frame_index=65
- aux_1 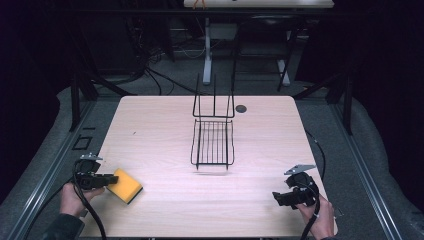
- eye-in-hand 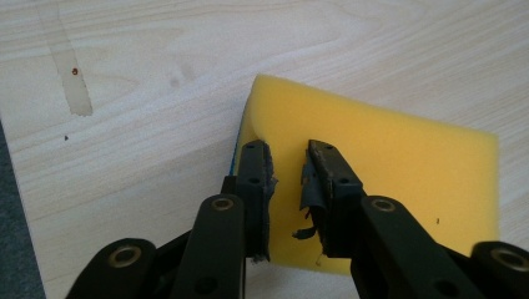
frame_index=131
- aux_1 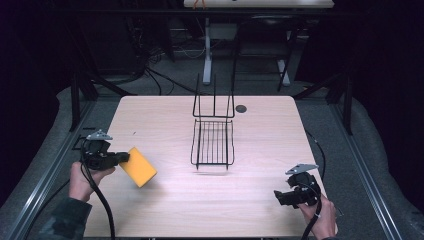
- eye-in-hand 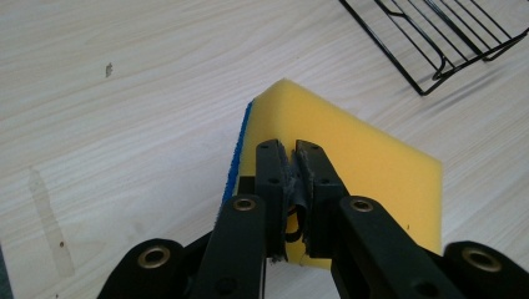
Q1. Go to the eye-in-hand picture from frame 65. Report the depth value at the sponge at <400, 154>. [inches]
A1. 4.3 in

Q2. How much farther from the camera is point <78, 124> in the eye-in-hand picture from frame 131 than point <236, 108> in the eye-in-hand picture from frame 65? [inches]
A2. 3.4 in

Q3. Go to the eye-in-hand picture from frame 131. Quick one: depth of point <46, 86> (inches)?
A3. 9.3 in

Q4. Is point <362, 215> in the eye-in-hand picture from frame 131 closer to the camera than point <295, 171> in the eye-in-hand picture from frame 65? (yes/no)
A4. Yes

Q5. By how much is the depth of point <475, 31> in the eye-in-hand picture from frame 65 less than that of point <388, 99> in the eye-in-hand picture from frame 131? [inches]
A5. 3.7 in

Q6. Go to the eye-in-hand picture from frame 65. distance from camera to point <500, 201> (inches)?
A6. 6.1 in

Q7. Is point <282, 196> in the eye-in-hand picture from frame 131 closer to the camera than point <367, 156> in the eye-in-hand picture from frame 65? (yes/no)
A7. Yes

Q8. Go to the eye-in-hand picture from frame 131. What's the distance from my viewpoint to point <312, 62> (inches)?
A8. 11.0 in

